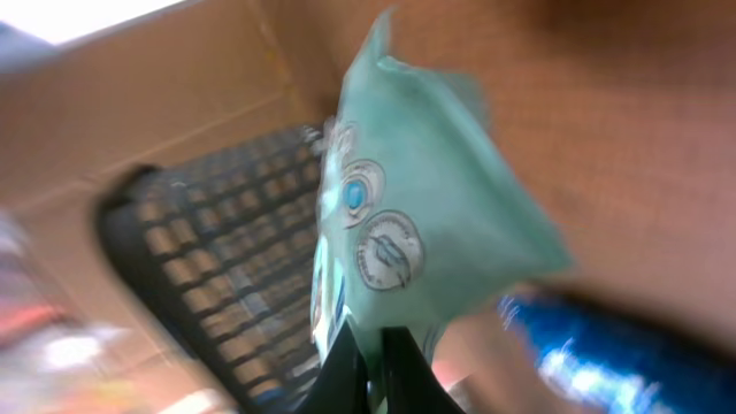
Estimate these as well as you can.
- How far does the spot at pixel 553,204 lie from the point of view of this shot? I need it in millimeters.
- I'd say 182mm.
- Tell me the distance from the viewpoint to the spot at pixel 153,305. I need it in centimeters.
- The spot at pixel 153,305 sits about 34.4cm away.
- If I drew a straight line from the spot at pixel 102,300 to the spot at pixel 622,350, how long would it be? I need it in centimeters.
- Approximately 85.8cm.
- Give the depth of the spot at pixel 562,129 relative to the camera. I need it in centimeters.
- Looks like 15.3cm.
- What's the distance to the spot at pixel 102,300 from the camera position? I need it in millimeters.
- Depth: 730mm.
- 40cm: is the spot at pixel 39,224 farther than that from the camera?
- Yes.
